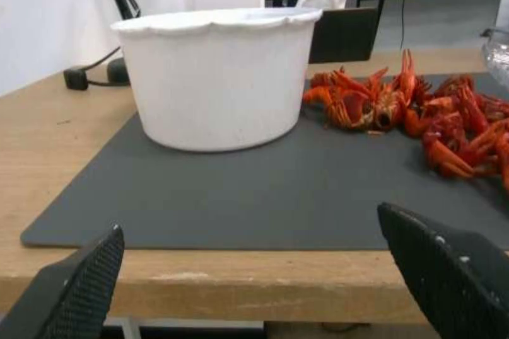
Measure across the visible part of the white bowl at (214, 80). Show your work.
Physical size ≈ 17.4 cm
Edges: (131, 84), (304, 76)
Size in pixels = √((304 - 131)² + (84 - 76)²) = 173 px
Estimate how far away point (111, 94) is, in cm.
52.9
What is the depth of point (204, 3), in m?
0.688
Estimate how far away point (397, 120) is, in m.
0.312
